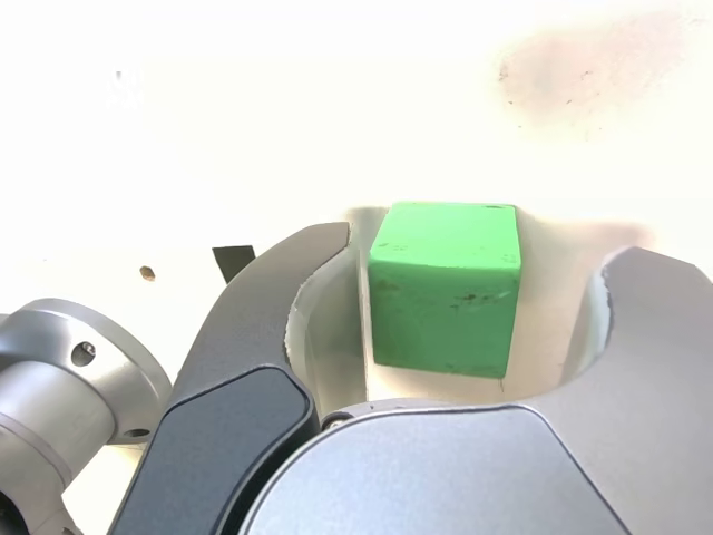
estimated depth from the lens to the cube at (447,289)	10 cm.
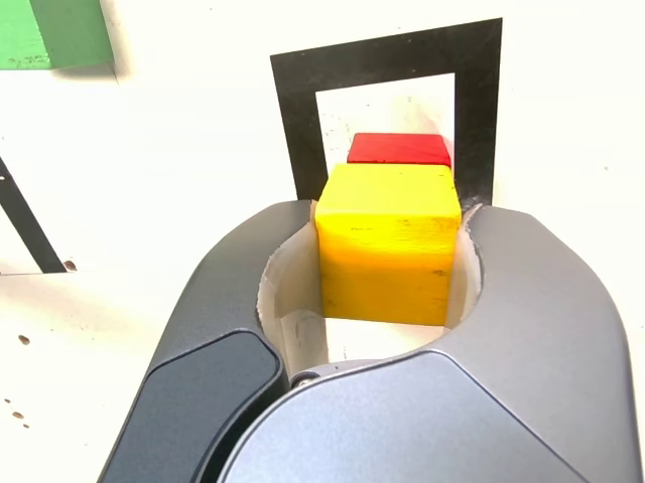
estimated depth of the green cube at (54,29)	15 cm.
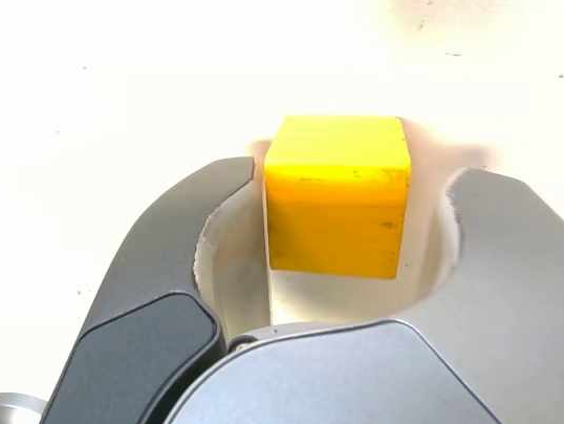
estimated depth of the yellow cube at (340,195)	10 cm.
